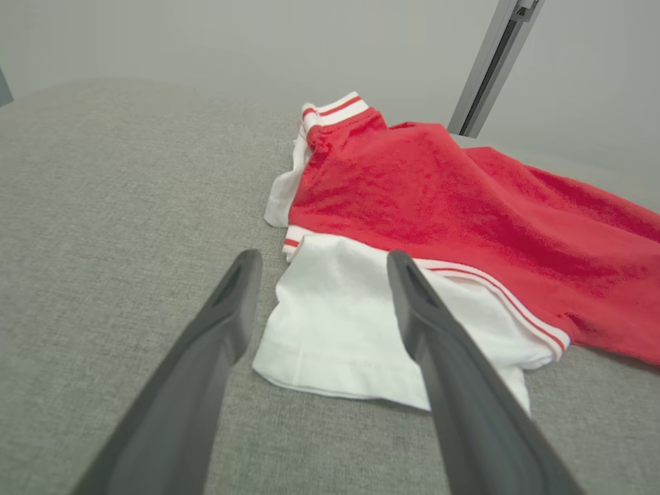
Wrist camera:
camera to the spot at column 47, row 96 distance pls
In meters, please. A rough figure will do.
0.34
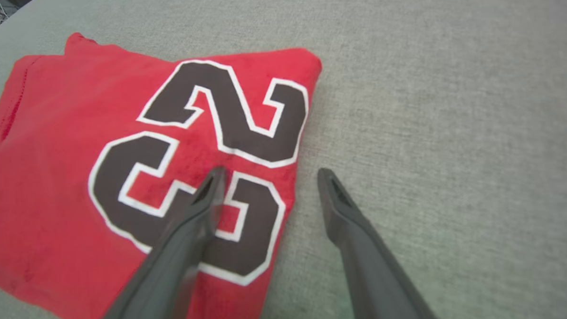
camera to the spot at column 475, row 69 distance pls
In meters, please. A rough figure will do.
0.13
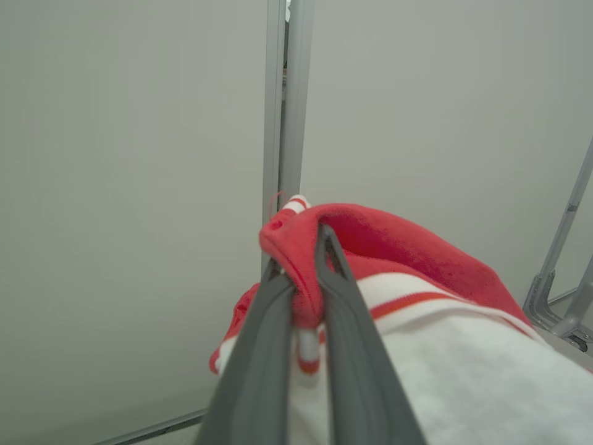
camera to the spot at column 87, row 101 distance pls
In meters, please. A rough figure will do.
0.42
